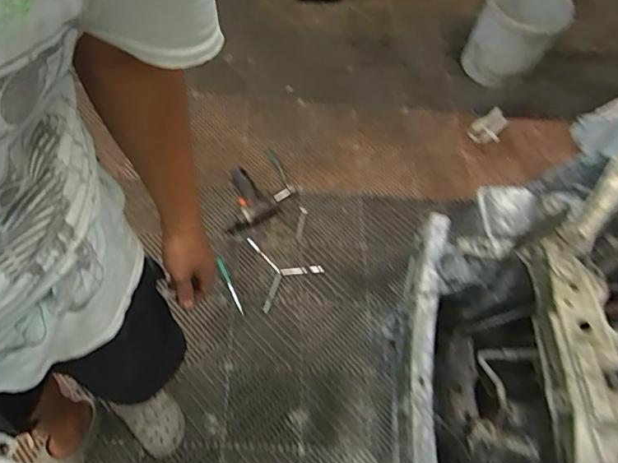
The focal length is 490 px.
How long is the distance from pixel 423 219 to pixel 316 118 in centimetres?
55.3

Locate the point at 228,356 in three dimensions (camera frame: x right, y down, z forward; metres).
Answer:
(-0.224, 0.345, 1.326)

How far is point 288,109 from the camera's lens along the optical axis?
1.811m

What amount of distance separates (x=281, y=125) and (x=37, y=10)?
1.560 metres

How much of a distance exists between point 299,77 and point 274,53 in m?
0.162

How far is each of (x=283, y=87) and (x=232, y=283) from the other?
0.844m

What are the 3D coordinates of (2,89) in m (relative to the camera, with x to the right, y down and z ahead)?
(-0.152, -0.071, 0.231)

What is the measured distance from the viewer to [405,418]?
0.885 metres

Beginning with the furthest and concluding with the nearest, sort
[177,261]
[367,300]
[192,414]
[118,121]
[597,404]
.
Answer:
[367,300] → [192,414] → [597,404] → [177,261] → [118,121]

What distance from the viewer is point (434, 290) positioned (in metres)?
0.962

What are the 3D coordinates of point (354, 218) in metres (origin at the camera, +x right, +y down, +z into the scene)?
(0.144, -0.043, 1.583)

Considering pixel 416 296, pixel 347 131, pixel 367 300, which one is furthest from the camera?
pixel 347 131

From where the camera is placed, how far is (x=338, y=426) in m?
1.269

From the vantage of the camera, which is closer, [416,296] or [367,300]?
[416,296]

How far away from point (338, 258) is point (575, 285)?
784mm

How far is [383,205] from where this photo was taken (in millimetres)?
1616

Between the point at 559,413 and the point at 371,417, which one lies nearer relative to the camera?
the point at 559,413

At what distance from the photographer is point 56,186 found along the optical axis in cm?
35.8

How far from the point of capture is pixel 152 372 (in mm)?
760

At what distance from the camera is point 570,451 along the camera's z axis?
0.692m

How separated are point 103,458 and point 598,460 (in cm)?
103.9

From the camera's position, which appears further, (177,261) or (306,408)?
(306,408)

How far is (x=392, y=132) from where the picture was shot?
1802mm
